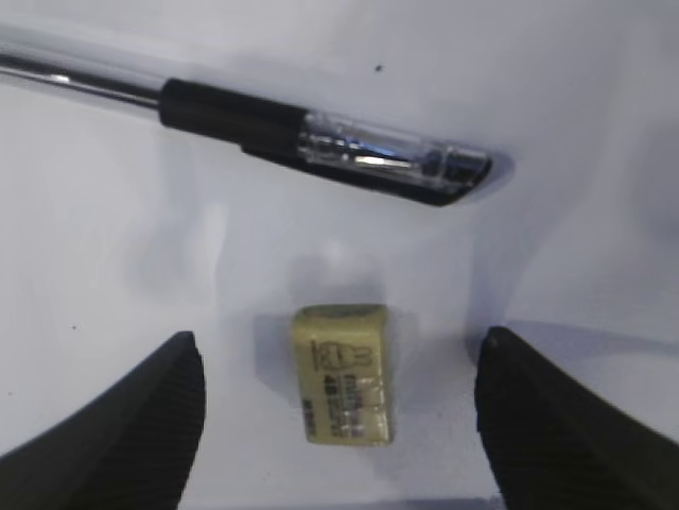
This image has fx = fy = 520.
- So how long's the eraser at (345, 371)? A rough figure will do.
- ~3 cm
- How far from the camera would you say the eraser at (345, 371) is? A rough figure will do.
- ~12 cm
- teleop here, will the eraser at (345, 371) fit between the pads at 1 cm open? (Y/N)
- N
